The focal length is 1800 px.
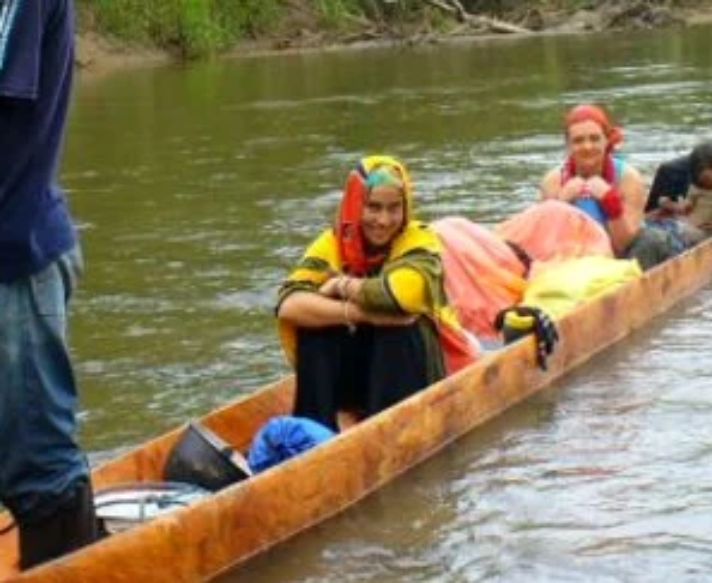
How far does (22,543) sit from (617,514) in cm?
176

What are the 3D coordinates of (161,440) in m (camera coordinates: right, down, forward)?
(-0.54, 0.41, 5.04)

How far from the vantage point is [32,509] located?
3.94 metres

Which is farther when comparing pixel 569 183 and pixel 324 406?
pixel 569 183

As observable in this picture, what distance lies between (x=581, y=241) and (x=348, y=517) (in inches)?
106

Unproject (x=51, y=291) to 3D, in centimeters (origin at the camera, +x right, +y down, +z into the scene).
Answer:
(-62, 0, 362)

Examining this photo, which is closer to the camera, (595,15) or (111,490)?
(111,490)

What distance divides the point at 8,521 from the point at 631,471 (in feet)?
6.47

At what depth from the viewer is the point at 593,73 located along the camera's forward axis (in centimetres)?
1793

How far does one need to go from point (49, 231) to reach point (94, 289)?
15.3 ft

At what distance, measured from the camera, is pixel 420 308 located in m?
5.28

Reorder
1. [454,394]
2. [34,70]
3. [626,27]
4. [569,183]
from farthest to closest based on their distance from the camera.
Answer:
[626,27], [569,183], [454,394], [34,70]

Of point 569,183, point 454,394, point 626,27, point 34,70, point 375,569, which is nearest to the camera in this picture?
point 34,70

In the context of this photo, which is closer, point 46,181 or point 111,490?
point 46,181

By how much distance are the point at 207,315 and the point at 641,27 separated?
17626 mm

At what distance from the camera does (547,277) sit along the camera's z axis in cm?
711

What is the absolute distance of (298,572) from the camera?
15.3ft

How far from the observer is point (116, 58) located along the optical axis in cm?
1983

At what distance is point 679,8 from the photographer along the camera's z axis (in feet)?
83.0

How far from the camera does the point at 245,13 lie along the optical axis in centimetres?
2163

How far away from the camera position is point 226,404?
5.91m

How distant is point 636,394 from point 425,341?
1.17 meters

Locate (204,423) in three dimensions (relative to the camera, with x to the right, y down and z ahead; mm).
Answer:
(-452, 393, 5399)
